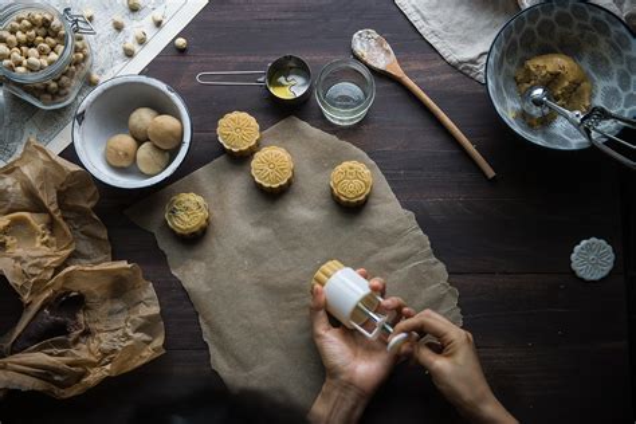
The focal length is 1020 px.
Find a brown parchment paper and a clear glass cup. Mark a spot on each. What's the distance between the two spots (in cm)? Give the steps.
Brown parchment paper: at (286, 259), depth ≈ 114.6 cm
Clear glass cup: at (345, 91), depth ≈ 118.0 cm
Offset in the image plane ≈ 20.4 cm
Depth offset = 118.0 − 114.6 = 3.4 cm
Distance = √(offset in the image plane² + depth offset²) = √(20.4² + 3.4²) = 20.7 cm
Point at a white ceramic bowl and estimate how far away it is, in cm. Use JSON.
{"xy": [114, 121], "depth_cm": 116.5}
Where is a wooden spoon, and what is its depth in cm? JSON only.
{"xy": [392, 69], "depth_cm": 116.3}
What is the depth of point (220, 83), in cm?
117.6
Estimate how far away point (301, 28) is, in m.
1.18
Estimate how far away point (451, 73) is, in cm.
117.5
